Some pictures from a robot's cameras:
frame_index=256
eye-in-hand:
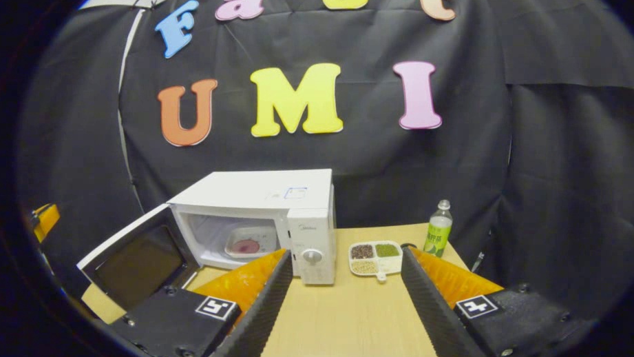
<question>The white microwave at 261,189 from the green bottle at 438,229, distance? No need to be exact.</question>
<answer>Approx. 18 in</answer>
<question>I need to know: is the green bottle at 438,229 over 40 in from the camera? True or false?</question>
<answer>False</answer>
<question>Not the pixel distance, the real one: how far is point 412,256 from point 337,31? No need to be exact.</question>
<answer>Approx. 35 in</answer>
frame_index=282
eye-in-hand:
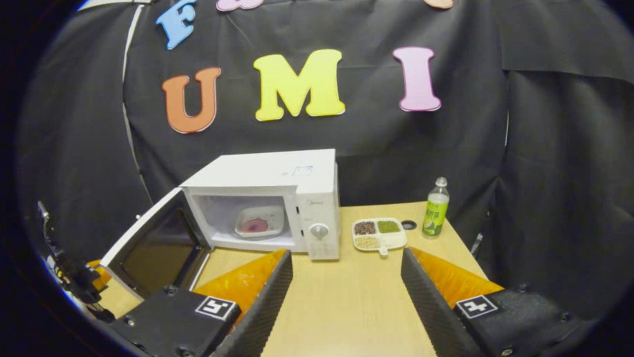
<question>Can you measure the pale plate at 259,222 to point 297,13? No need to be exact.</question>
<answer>Approx. 36 in</answer>
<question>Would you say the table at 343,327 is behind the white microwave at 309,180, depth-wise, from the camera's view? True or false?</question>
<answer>False</answer>
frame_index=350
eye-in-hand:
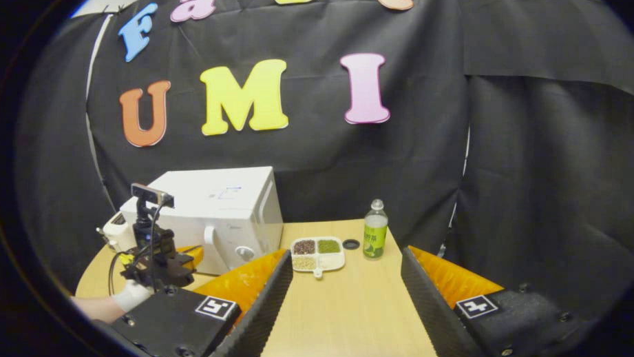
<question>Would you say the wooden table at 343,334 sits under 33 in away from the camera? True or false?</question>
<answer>True</answer>
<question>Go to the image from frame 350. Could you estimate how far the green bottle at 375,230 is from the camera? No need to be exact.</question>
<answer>Approx. 21 in</answer>
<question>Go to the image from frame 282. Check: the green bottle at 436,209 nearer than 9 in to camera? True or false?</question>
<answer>False</answer>
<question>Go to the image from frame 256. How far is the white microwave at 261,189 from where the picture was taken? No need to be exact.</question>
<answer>Approx. 22 in</answer>
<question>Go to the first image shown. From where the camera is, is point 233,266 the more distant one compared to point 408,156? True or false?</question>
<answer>False</answer>
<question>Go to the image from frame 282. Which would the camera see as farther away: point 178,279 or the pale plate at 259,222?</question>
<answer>The pale plate at 259,222</answer>
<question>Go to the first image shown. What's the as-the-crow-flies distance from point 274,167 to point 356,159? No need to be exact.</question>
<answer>Approx. 13 in</answer>
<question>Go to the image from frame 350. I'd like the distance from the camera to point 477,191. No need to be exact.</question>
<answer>Approx. 28 in</answer>
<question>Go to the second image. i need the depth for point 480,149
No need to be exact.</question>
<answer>Approx. 29 in</answer>
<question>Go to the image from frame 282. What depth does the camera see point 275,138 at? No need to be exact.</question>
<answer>Approx. 34 in</answer>
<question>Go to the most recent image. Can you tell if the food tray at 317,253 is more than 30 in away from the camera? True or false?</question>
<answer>False</answer>
